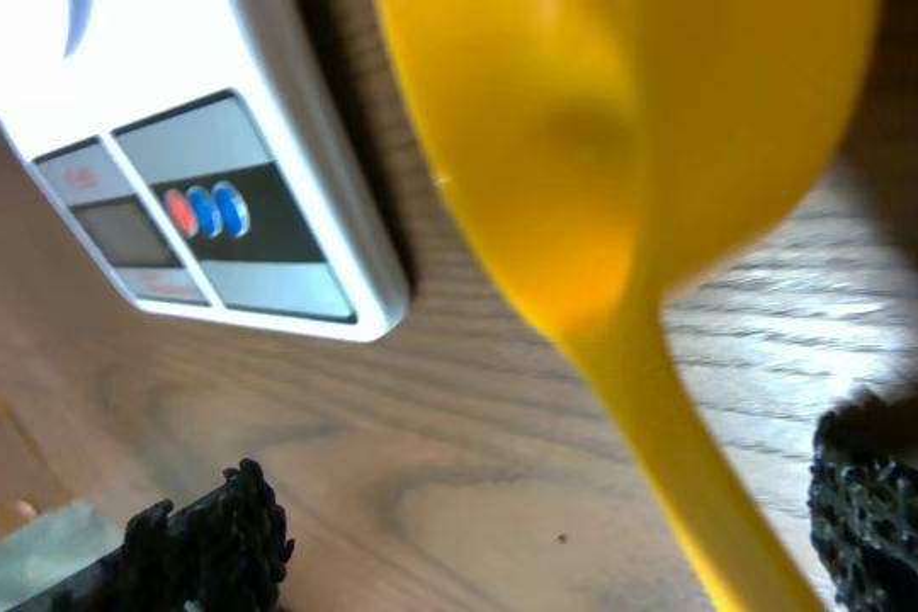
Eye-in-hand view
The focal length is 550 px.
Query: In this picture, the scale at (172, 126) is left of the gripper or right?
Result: Left, as far as I can tell.
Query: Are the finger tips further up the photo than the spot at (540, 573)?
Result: Yes.
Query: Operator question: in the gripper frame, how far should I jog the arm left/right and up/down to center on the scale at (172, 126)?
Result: Shift 8.1 centimetres to the left and 5.6 centimetres up.
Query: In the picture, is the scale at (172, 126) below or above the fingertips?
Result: The scale at (172, 126) appears above the fingertips in the picture.
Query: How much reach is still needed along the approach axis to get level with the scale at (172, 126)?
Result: The scale at (172, 126): 5.7 centimetres.
